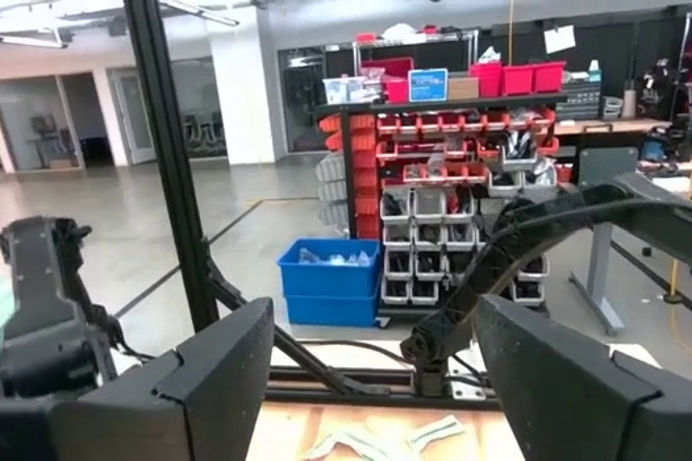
> The blue bin at (322, 281): how wide?
0.5 metres
